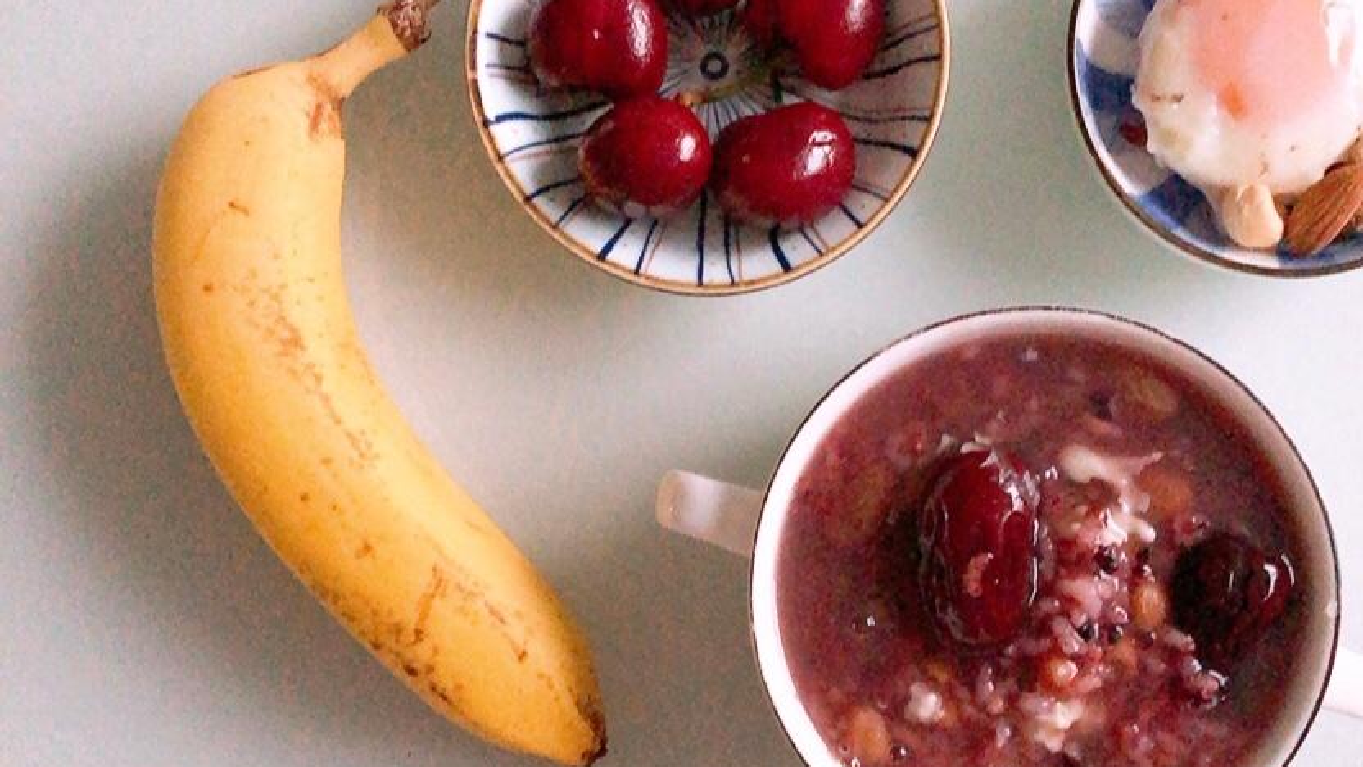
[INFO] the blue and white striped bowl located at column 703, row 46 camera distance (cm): 56
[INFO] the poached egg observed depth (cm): 53
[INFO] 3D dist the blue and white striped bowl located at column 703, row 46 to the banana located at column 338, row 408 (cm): 12
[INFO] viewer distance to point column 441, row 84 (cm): 56
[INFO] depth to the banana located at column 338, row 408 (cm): 52
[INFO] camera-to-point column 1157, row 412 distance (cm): 50
